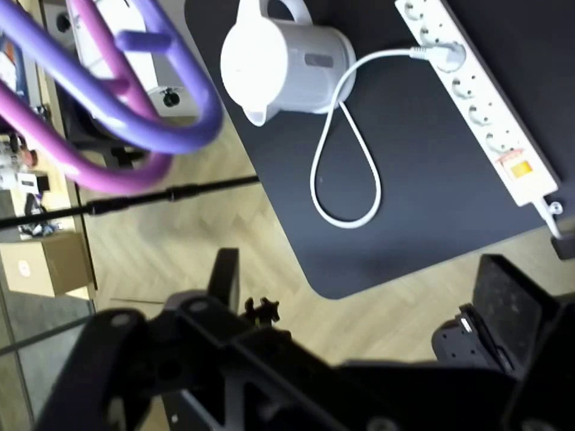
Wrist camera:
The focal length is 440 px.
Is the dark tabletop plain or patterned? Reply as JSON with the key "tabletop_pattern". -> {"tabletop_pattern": "plain"}
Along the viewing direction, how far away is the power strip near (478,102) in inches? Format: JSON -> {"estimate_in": 22.7}
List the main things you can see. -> Kettle, power strip, white cable, dark table, purple and pink tubes, cardboard box, black gripper parts
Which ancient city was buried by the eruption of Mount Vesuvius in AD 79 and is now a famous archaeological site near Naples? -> Pompeii
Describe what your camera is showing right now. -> A white kettle and a white power strip with a plugged-in cable sit on a dark table above a pale floor, with purple and pink tubes at the upper left and black gripper parts along the bottom.
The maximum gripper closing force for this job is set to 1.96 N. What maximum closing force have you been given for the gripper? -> 1.96 N
